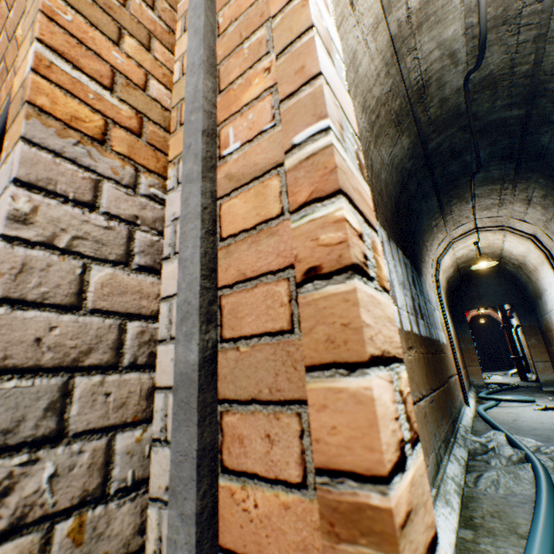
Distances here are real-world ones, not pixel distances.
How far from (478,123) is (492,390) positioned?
257 inches

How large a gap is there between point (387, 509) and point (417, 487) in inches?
4.5

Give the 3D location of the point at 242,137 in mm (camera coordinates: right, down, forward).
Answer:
(-73, -292, 588)

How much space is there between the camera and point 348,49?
1735 mm

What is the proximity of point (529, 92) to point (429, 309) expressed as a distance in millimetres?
2329

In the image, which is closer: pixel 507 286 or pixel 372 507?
pixel 372 507

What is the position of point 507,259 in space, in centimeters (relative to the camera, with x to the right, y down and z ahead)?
(508, -40, 618)

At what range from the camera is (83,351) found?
457 mm

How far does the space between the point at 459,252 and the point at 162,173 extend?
6.79m

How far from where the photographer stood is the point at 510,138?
9.59ft

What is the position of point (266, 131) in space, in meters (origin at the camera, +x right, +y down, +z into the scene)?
(-0.02, -0.28, 0.55)

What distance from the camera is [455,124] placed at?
9.10ft

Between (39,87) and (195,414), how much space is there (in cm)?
63

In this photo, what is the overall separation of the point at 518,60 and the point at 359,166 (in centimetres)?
276

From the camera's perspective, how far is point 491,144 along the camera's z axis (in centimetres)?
306

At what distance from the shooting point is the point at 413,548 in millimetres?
291

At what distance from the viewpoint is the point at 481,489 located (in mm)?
1943

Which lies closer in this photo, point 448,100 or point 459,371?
point 448,100

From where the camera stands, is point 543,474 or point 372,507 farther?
point 543,474

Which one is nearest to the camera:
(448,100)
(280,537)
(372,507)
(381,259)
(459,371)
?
(372,507)

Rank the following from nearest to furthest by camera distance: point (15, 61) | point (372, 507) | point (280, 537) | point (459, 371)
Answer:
1. point (372, 507)
2. point (280, 537)
3. point (15, 61)
4. point (459, 371)

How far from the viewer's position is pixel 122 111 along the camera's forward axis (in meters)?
0.63

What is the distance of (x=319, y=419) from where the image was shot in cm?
33
